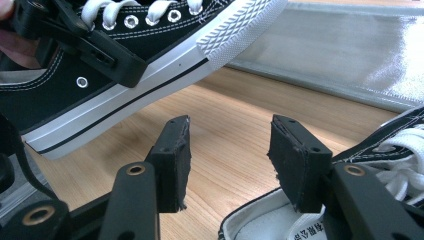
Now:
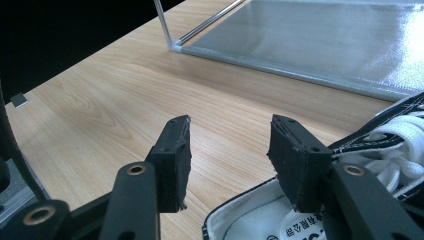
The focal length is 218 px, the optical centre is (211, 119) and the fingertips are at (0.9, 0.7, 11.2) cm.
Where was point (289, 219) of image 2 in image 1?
[298, 226]
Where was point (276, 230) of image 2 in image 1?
[284, 236]
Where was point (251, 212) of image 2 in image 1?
[259, 217]
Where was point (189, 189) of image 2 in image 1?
[195, 192]
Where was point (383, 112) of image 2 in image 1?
[389, 123]
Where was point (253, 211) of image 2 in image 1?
[261, 216]
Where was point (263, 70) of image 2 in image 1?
[269, 77]
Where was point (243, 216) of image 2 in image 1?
[252, 221]
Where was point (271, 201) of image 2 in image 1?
[279, 207]
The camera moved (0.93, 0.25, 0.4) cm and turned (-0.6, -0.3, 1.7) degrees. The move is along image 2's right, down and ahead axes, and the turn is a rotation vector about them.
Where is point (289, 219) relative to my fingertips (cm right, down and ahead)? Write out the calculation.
Same point in image 1: (298, 226)
Lens distortion: small
With the camera's turn undone = (298, 226) rotated by (0.6, 0.3, -1.7) degrees = (302, 221)
Parallax in x = 302 − 289 = 13 px
Pixels from centre = 302 − 211 = 91 px
Depth = (focal length × move right − pixels from centre × move ahead) ÷ parallax = (218 × 0.93 − 91 × 0.4) ÷ 13 = (202.74 − 36.4) ÷ 13 = 166.34 ÷ 13 = 12.8 cm
Right of the camera = (x − centre x) × depth ÷ focal length = (289 − 211) × 12.8 ÷ 218 = 4.6 cm
Down from the camera = (y − centre y) × depth ÷ focal length = (219 − 119) × 12.8 ÷ 218 = 5.9 cm
Offset = (right, down, depth) − fingertips = (4.6, 5.9, 12.8) − (0.9, 0.7, 11.2) = (3.7, 5.2, 1.6) cm
If I closed now, would that point be between the fingertips? no
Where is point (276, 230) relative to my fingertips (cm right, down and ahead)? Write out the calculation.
Same point in image 1: (284, 236)
Lens distortion: small
With the camera's turn undone = (284, 236) rotated by (0.6, 0.3, -1.7) degrees = (288, 231)
Parallax in x = 288 − 276 = 12 px
Pixels from centre = 288 − 211 = 77 px
Depth = (focal length × move right − pixels from centre × move ahead) ÷ parallax = (218 × 0.93 − 77 × 0.4) ÷ 12 = (202.74 − 30.8) ÷ 12 = 171.94 ÷ 12 = 14.3 cm
Right of the camera = (x − centre x) × depth ÷ focal length = (276 − 211) × 14.3 ÷ 218 = 4.3 cm
Down from the camera = (y − centre y) × depth ÷ focal length = (230 − 119) × 14.3 ÷ 218 = 7.3 cm
Offset = (right, down, depth) − fingertips = (4.3, 7.3, 14.3) − (0.9, 0.7, 11.2) = (3.4, 6.6, 3.1) cm
If I closed now, would that point be between the fingertips? no
